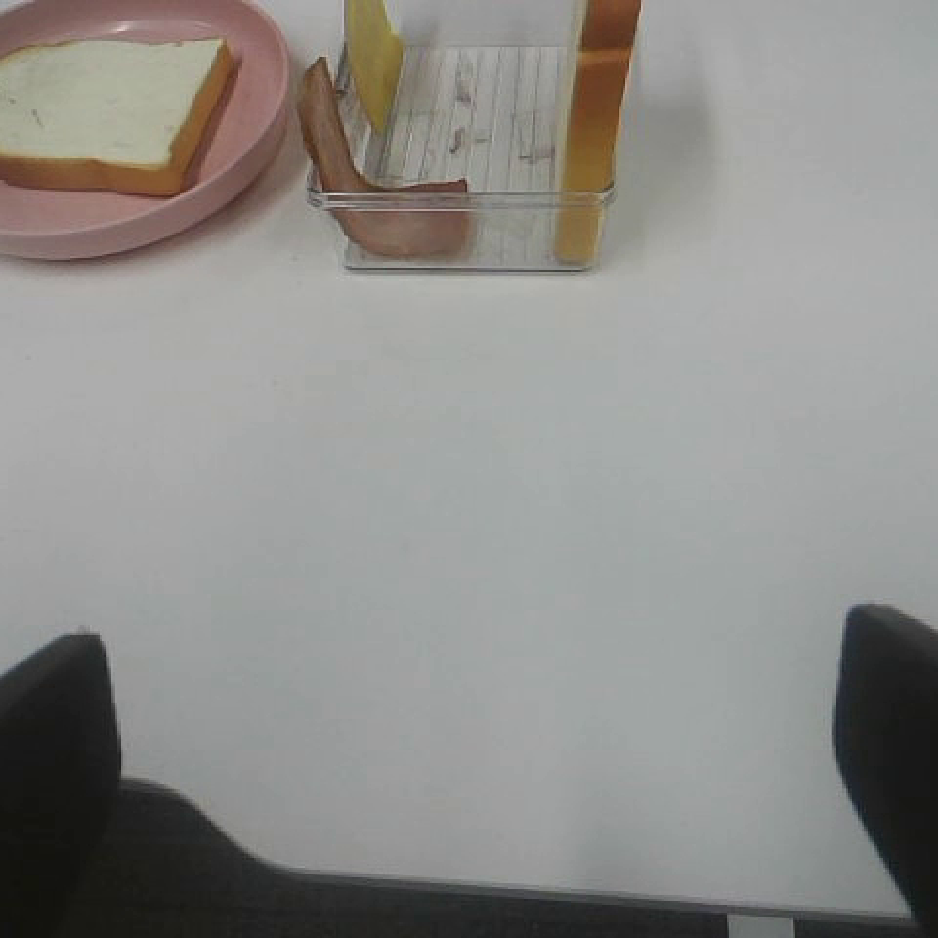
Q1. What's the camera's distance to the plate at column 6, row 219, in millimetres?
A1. 477 millimeters.

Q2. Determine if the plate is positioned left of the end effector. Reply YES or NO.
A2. YES.

